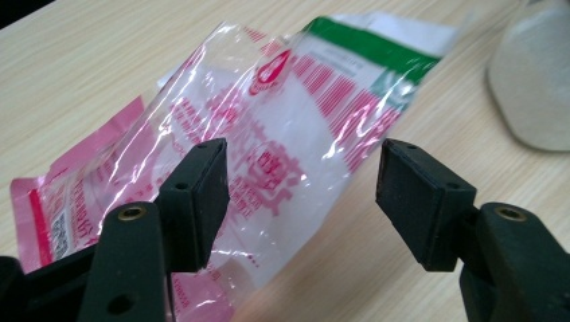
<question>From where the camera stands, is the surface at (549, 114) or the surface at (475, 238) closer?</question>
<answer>The surface at (475, 238) is closer.</answer>
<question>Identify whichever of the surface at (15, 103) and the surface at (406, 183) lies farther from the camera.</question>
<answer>The more distant is the surface at (15, 103).</answer>
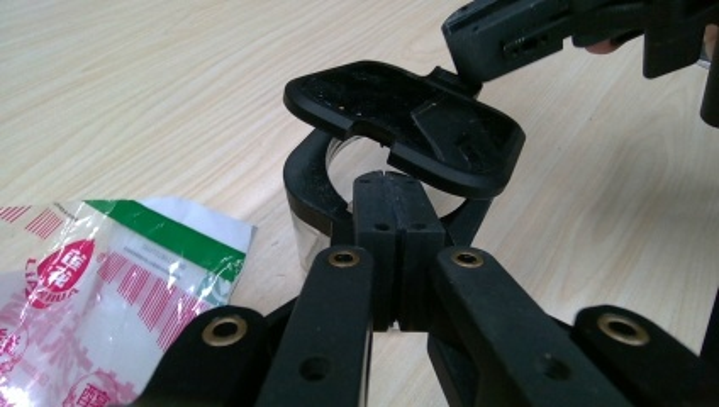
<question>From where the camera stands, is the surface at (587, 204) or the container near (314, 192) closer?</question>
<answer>The container near (314, 192) is closer.</answer>
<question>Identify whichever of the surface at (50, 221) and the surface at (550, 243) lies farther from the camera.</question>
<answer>The more distant is the surface at (550, 243).</answer>
